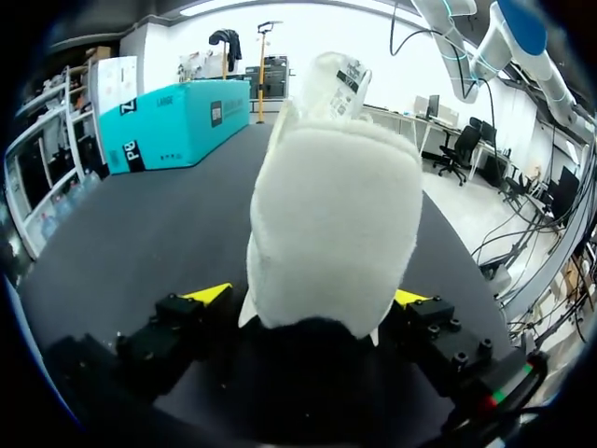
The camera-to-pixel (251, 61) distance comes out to 2.03 metres.
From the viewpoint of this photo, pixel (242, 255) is 0.16 metres away.
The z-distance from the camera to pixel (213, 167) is 0.31 metres.
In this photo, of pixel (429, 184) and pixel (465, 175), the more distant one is pixel (465, 175).
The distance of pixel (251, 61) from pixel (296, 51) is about 0.65 metres.
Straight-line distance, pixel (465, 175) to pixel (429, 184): 1.46 metres.
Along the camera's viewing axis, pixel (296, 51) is 2.05 metres out.
